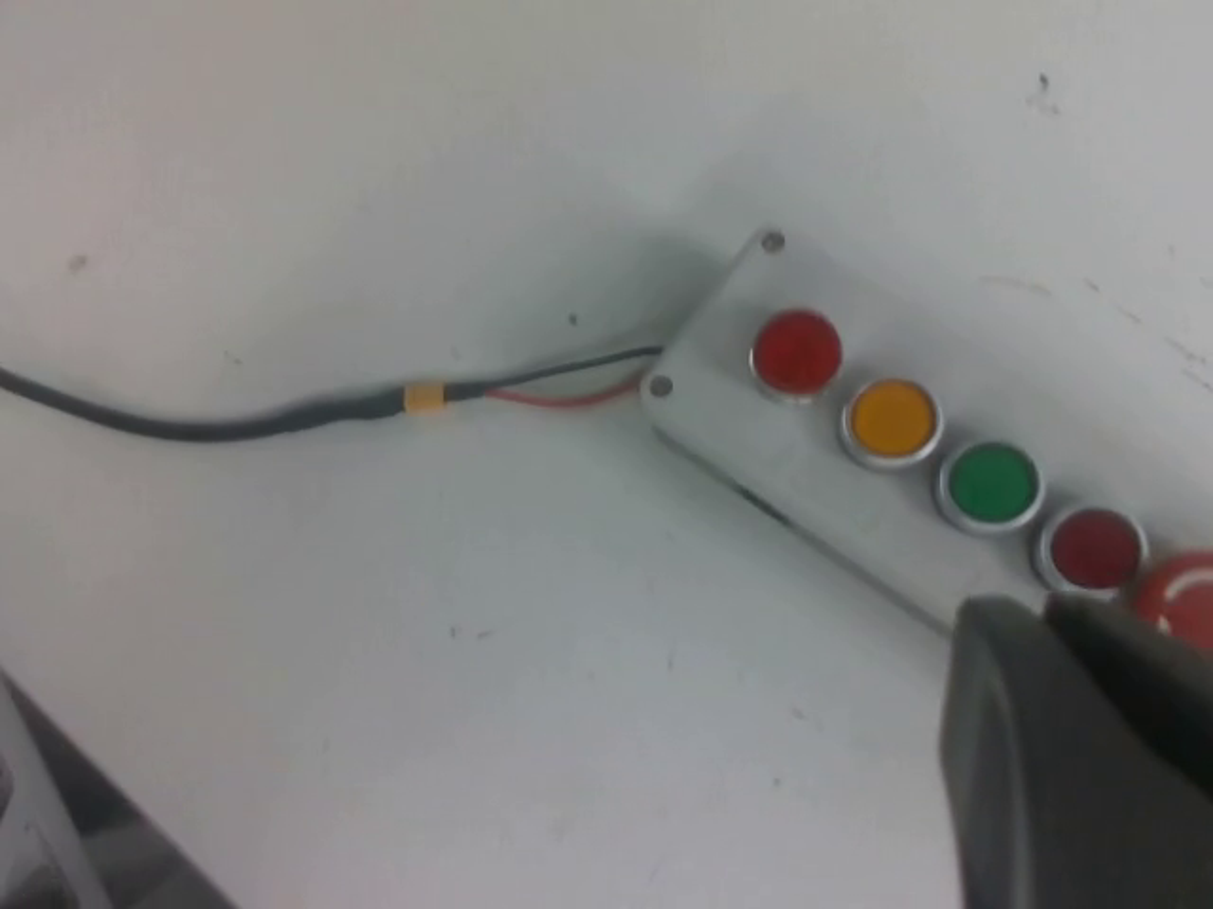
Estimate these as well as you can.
how wide would u say the dark red button near 798,349 is
I need it in mm. Answer in JSON. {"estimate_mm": 26}
What's the z-distance of the dark red button near 798,349 from the camera? I need it in mm. Answer in JSON. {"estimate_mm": 339}
